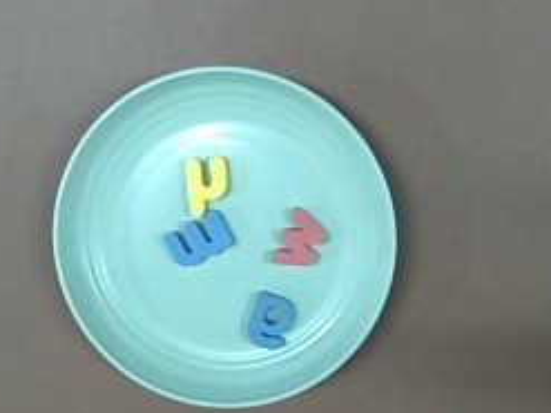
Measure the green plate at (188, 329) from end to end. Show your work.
True size ≈ 19.9 cm
Edge pixels: (54, 237), (395, 237)
Size in pixels = 395 − 54 = 341 px
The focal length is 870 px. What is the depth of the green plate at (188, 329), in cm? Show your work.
Distance from the camera = focal length × true size / size in pixels = 870 × 19.9 / 341 = 50.8 cm
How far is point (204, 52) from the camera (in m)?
0.50
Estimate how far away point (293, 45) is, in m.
0.50
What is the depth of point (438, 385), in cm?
53.1
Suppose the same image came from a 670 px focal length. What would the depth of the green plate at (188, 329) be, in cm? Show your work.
Distance from the camera = focal length × true size / size in pixels = 670 × 19.9 / 341 = 39.1 cm
